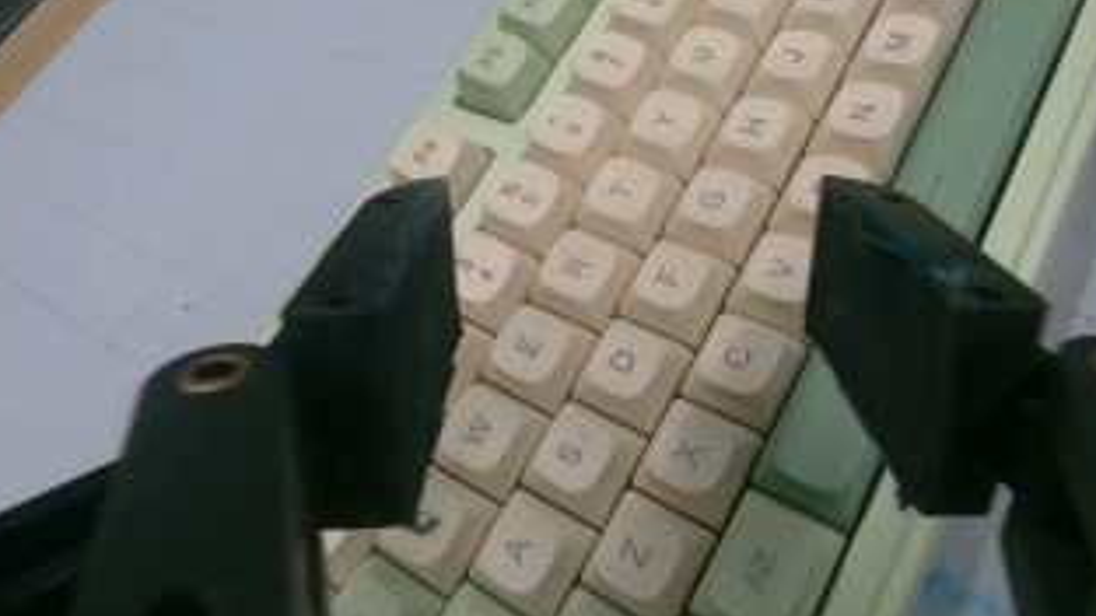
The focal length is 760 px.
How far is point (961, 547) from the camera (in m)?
0.137
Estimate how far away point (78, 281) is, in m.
0.250
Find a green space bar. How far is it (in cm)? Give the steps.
Location: (975, 124)
Edges: (944, 80), (1027, 118)
Span in the image = sqrt((1027 - 944)**2 + (118 - 80)**2) = 91 px
Actual span ~ 1.7 cm
Depth = focal length * actual span / span in the image = 760 * 1.7 / 91 = 14.2 cm
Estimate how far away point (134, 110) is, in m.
0.287
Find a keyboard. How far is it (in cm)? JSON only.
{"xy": [772, 29], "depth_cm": 17.1}
